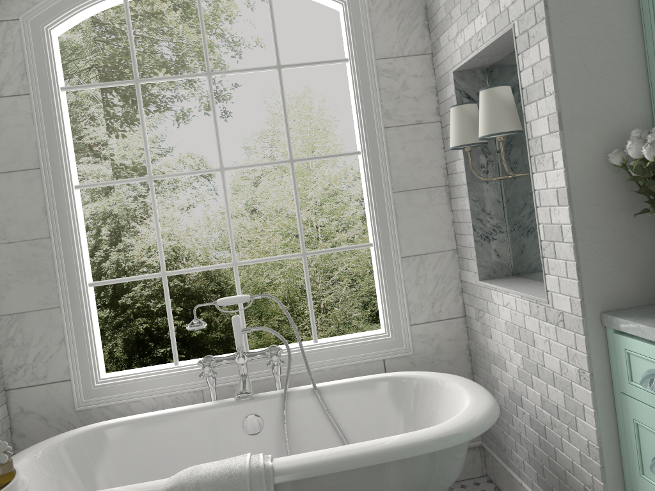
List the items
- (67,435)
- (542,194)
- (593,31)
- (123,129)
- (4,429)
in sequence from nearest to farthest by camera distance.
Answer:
(593,31), (542,194), (67,435), (4,429), (123,129)

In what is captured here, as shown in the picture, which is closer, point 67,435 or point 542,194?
point 542,194

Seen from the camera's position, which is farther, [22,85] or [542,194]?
[22,85]

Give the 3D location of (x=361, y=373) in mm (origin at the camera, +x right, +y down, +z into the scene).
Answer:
(190, 846, 3151)

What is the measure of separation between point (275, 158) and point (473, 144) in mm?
5706

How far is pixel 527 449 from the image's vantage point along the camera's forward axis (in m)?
2.63

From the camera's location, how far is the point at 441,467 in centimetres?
219

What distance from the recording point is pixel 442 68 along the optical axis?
10.0ft

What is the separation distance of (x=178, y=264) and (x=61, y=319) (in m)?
5.10

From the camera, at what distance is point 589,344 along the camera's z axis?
2022 millimetres

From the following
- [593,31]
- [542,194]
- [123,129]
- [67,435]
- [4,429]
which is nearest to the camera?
[593,31]

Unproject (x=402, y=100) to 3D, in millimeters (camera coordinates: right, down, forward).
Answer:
(417, -680, 3169)

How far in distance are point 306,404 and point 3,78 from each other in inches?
89.3

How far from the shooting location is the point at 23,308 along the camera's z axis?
9.61 feet

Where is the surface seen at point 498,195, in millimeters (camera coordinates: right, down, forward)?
(890, -137, 2948)

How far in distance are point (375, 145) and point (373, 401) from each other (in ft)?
4.46

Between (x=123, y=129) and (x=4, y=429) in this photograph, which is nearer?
(x=4, y=429)

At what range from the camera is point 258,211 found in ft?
26.7

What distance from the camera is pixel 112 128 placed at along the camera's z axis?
788 centimetres

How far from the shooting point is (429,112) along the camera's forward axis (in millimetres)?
3188

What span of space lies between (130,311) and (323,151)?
3.54 metres

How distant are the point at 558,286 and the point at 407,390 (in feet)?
3.32

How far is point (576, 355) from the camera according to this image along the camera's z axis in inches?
82.3
